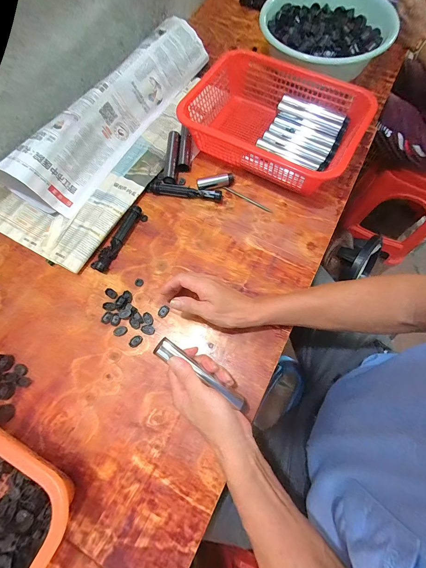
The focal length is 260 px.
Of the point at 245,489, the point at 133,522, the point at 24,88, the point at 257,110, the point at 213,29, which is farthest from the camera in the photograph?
the point at 213,29

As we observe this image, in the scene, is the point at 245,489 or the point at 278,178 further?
the point at 278,178

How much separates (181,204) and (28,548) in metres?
0.555

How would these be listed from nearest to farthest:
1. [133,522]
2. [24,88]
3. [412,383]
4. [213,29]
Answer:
[412,383]
[133,522]
[24,88]
[213,29]

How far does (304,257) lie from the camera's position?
47.8 cm

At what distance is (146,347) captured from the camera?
434mm

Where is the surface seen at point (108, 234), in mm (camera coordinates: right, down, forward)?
(-199, -95, 493)

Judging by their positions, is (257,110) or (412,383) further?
(257,110)

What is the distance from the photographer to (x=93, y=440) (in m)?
0.393

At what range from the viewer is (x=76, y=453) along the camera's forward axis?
38.7cm

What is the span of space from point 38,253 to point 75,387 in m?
0.258

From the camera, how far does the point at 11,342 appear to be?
44.4 centimetres

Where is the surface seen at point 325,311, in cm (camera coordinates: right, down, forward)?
(16.4, 3.9, 38.0)

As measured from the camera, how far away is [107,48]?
1.829ft

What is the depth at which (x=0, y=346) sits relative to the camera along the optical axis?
1.455 ft

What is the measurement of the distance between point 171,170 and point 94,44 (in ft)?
1.027

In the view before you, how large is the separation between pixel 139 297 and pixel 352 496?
0.387 meters

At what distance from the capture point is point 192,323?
447 mm

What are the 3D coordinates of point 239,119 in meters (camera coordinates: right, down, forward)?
(0.061, -0.382, 0.591)

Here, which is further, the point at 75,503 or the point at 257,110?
the point at 257,110

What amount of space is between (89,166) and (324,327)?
1.760 ft

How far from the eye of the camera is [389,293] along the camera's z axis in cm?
35.6

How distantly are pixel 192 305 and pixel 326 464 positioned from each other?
0.269m
